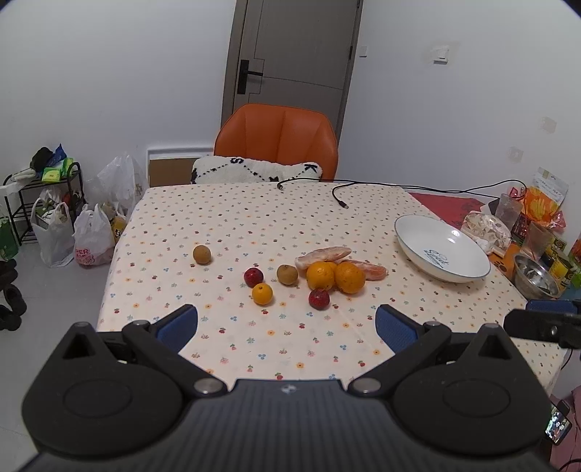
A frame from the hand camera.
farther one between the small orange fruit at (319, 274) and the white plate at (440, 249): The white plate
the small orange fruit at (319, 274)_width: 1.4 inches
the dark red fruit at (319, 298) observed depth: 12.5 inches
